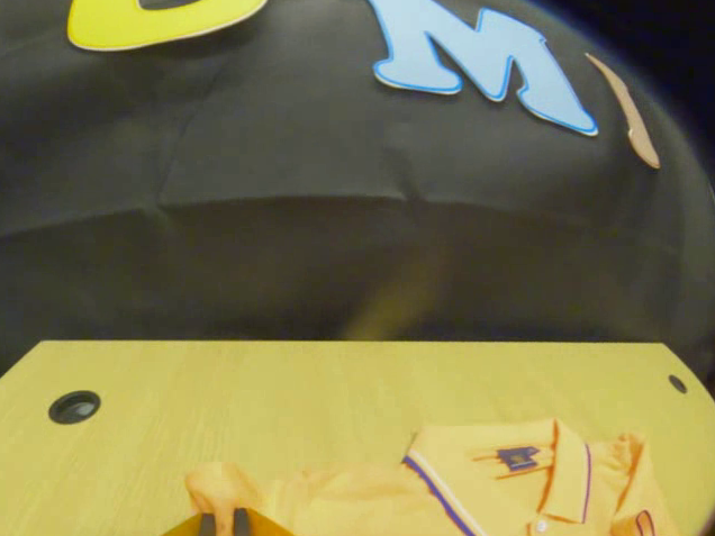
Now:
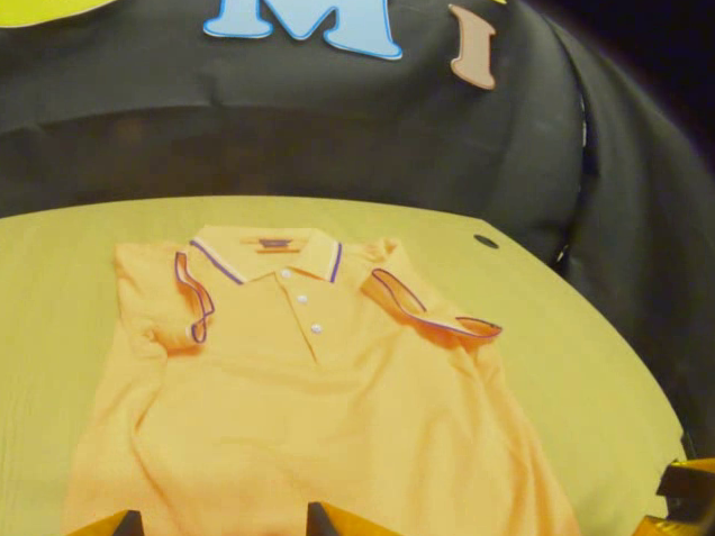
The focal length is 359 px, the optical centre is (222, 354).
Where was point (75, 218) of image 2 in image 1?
[219, 364]
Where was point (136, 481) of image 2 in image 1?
out of view
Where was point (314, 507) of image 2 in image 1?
out of view
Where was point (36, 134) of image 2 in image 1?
[158, 221]
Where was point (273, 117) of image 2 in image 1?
[482, 219]
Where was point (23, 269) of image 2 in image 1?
[135, 474]
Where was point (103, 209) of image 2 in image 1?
[259, 351]
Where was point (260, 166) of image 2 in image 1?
[466, 292]
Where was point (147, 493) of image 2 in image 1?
out of view
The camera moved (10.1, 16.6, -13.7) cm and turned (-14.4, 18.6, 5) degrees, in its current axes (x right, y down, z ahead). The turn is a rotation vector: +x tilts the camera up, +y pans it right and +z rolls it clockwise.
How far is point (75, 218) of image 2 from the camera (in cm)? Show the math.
Match in image 1: (219, 364)
Lens distortion: too large to triangulate
Depth ≈ 49.2 cm
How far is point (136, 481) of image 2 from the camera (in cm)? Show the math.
Match in image 1: out of view, so can't triangulate
Depth ≈ 19.0 cm
